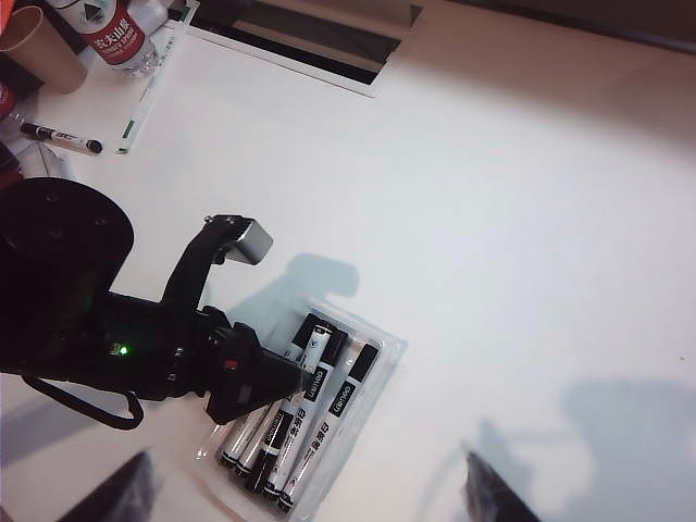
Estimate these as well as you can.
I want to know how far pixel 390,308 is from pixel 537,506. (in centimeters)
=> 18.8
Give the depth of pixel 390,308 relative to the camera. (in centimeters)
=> 44.6
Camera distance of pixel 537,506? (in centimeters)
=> 35.6
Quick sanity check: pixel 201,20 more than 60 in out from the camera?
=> Nope.
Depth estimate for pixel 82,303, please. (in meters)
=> 0.250
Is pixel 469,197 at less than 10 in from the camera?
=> Nope.
